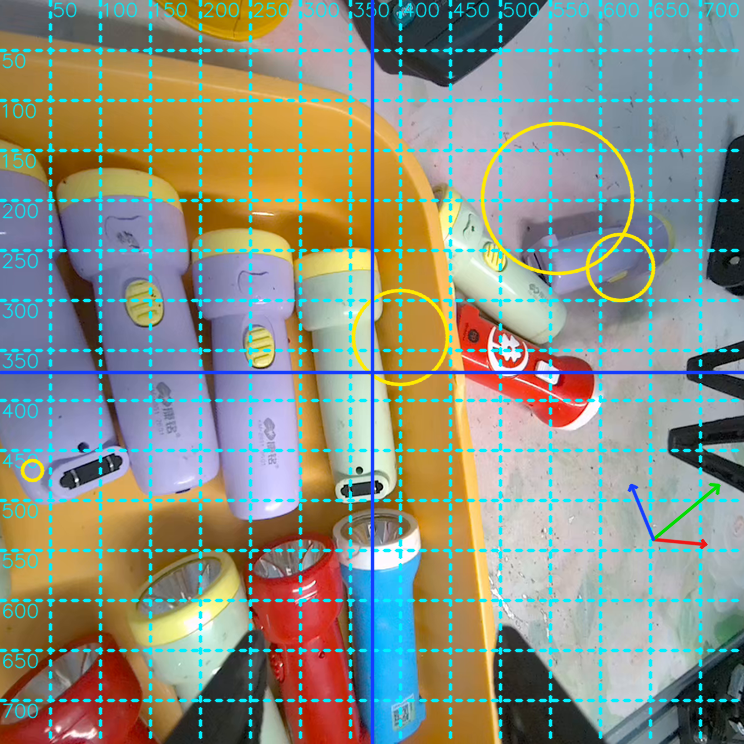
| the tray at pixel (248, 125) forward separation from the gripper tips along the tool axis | 0.136 m. |
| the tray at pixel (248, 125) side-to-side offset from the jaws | 0.054 m to the left. |
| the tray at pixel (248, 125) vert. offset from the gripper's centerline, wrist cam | 0.103 m up. |
